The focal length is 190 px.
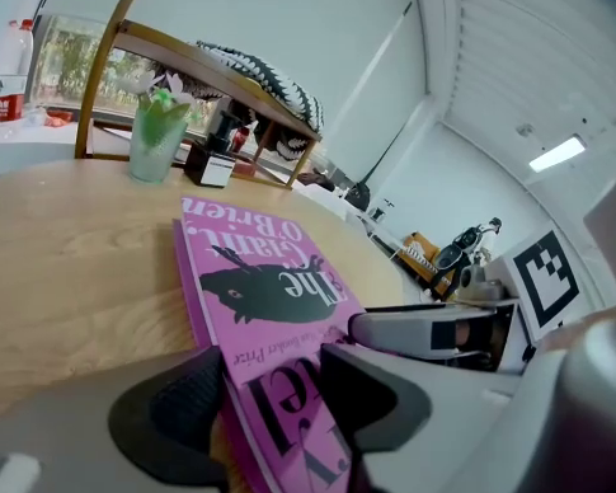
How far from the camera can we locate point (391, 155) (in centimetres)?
283.0

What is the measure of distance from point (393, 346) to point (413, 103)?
342.3cm

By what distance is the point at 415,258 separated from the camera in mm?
3160

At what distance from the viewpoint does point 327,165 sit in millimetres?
1815

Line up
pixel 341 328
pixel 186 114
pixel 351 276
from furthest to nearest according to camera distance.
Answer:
pixel 351 276 → pixel 186 114 → pixel 341 328

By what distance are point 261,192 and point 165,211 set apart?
306 mm

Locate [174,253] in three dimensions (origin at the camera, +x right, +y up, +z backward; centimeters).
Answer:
(-12.4, -0.6, -15.2)

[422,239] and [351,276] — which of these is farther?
[422,239]

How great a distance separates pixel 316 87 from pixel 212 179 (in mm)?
1173

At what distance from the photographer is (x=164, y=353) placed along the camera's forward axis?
0.086 m

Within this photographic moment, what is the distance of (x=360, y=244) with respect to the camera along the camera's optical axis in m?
0.633

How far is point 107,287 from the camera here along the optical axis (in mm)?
87

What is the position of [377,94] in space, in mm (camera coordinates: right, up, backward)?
(722, 1438, -1566)

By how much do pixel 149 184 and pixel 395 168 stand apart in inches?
130.96

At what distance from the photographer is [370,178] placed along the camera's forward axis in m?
3.018

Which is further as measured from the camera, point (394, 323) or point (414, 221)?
point (414, 221)

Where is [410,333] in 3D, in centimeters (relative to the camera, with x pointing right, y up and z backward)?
(7.0, -5.6, -11.7)

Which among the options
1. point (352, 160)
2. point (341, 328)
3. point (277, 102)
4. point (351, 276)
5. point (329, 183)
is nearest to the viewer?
point (341, 328)

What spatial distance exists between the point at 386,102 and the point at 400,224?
2.487 meters

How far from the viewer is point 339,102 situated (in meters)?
1.287

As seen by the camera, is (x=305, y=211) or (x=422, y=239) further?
(x=422, y=239)

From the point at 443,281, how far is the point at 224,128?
3.720 metres

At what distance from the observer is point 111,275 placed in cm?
9.5
